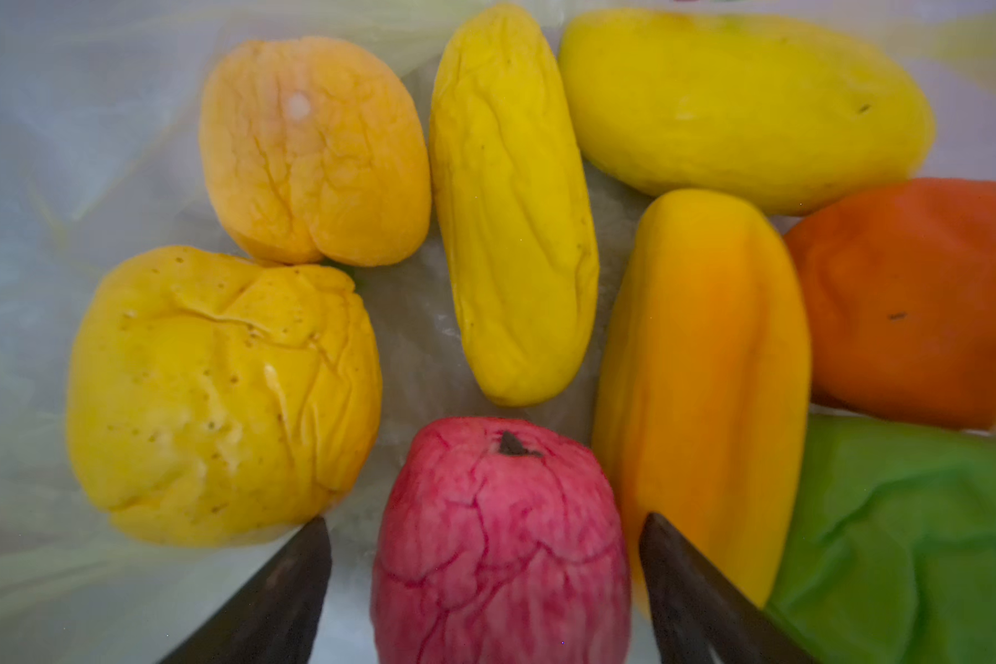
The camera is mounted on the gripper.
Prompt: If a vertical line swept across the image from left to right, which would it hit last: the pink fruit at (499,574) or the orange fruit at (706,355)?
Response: the orange fruit

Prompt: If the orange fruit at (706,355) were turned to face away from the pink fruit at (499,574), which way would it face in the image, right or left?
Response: right

